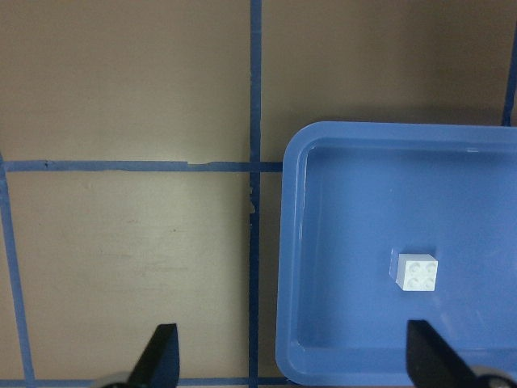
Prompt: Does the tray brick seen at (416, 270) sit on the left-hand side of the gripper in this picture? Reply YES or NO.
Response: NO

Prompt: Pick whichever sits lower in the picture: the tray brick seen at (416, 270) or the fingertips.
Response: the fingertips

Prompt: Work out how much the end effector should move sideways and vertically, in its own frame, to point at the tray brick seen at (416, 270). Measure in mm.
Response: 138 mm to the right, then 39 mm down

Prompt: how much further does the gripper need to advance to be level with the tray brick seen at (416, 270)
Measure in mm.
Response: about 203 mm

